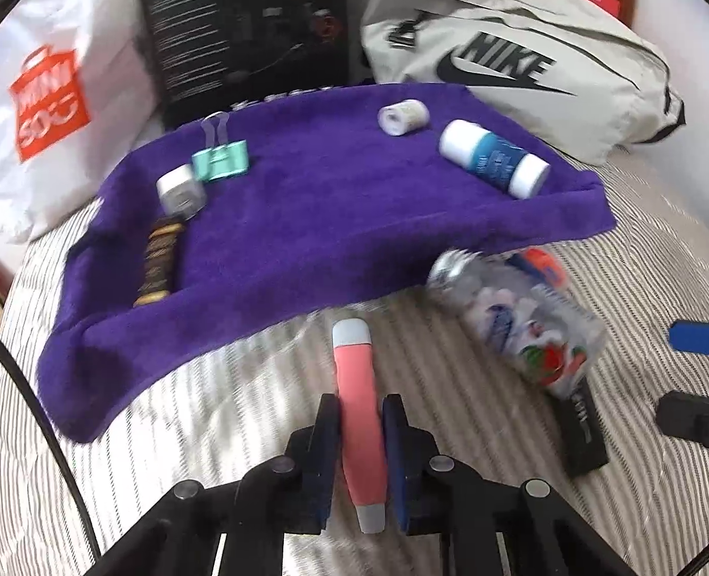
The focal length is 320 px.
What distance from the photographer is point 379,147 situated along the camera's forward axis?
241 mm

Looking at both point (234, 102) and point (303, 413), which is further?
point (234, 102)

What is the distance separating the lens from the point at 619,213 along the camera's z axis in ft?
0.699

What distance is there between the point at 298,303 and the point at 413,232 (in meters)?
0.059

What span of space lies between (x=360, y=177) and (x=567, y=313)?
0.532 feet

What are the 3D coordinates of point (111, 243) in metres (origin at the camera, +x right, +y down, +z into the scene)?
(-0.153, -0.033, 0.155)

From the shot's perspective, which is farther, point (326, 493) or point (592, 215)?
point (592, 215)

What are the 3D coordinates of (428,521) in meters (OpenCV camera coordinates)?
(0.018, 0.055, 0.059)

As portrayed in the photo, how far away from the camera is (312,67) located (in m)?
0.285

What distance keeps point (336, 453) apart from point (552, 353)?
86 mm

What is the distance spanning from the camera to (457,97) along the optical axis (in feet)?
0.868

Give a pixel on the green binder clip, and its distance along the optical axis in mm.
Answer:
(222,163), 217 mm

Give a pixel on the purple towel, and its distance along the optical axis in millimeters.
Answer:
(313,223), 185 millimeters

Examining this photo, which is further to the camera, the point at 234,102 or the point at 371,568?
the point at 234,102

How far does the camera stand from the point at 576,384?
10.0cm

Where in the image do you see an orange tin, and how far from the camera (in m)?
(542, 265), 0.145 m

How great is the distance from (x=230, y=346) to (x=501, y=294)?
0.407 feet

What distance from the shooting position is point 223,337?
0.136 m

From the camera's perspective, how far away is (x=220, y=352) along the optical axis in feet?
0.461

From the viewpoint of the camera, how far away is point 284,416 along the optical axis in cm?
12.2

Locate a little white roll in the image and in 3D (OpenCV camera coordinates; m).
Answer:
(403, 117), at (0.041, -0.146, 0.238)

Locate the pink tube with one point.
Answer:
(360, 419)

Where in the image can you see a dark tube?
(159,262)
